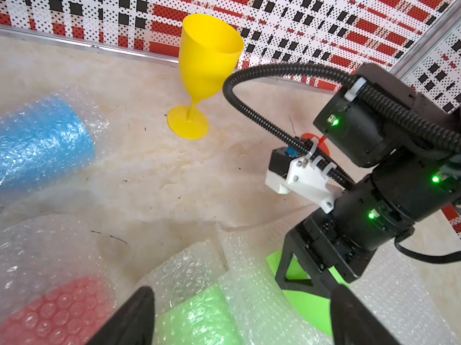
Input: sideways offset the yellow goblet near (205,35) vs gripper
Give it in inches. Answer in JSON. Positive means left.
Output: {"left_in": 2.0}
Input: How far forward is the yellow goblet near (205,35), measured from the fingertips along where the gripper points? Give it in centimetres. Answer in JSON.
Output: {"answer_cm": 33.8}
